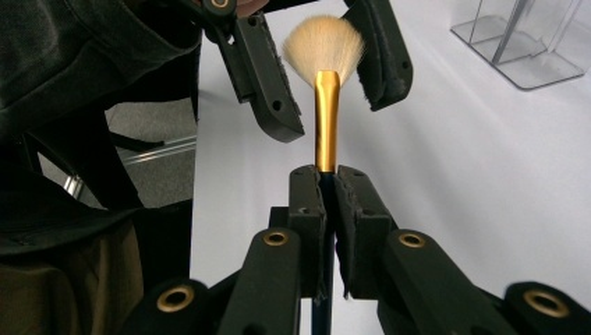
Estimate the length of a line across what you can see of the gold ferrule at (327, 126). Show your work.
True size ≈ 3.1 cm
Edge pixels: (327, 70), (327, 172)
Apparent size = 172 − 70 = 102 px
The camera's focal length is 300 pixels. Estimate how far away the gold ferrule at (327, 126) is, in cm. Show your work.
Distance from the camera = focal length × true size / apparent size = 300 × 3.1 / 102 = 9.1 cm
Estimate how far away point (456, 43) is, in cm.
32.4
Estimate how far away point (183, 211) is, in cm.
39.9
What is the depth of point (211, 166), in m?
0.276
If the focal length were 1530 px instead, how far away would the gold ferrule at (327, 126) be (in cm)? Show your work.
Distance from the camera = focal length × true size / apparent size = 1530 × 3.1 / 102 = 46.5 cm
